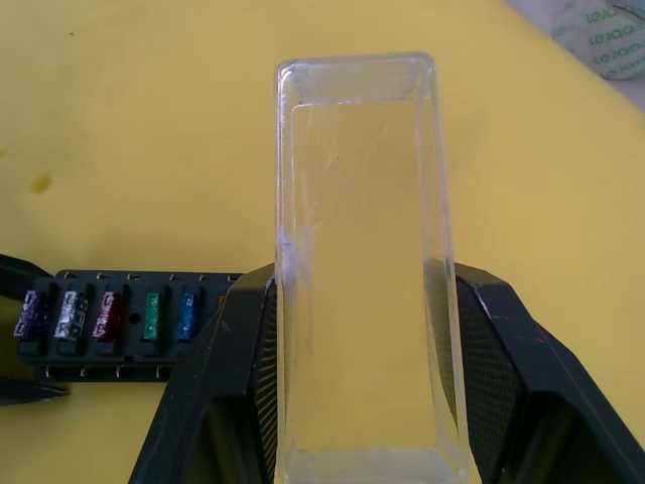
From the camera's point of view, how much farther is the fuse box seen at (122, 319) than pixel (417, 72), in cm? Round it.

approximately 7 centimetres

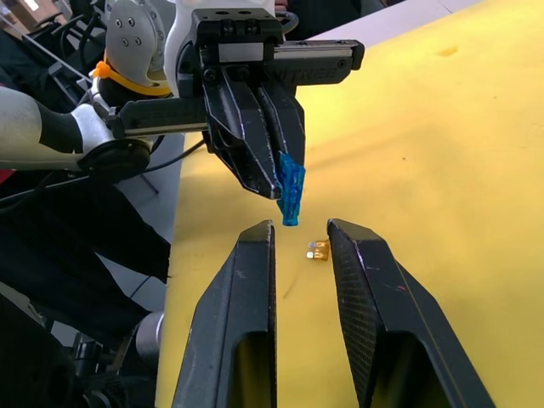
From the camera's point of view, how much farther is pixel (99, 113) than pixel (360, 54), in cm? Round it.

approximately 13 centimetres

